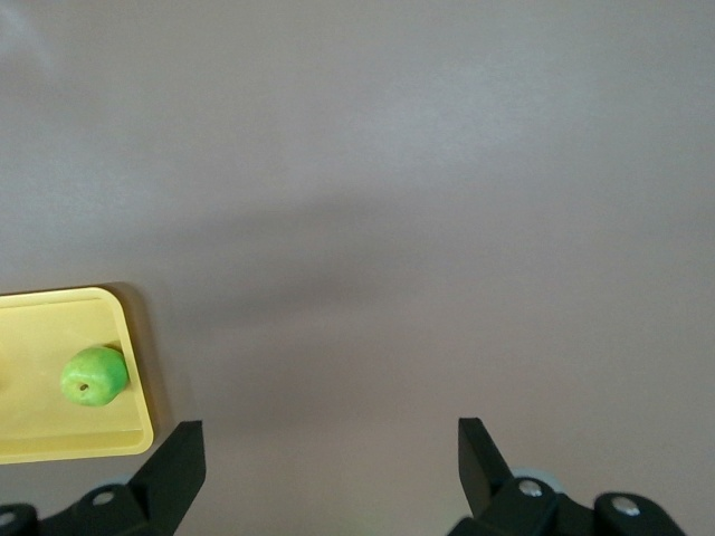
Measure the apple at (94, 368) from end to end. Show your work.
Actual span: about 8.0 cm
Edge pixels: (94, 346), (94, 405)
Apparent span = 405 - 346 = 59 px
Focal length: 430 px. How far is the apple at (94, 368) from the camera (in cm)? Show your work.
Depth = focal length * actual span / apparent span = 430 * 8.0 / 59 = 58.3 cm
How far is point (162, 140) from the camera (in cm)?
56.6
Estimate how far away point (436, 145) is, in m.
0.550
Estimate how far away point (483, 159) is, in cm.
55.1
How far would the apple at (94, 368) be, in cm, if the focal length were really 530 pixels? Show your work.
Depth = focal length * actual span / apparent span = 530 * 8.0 / 59 = 71.9 cm
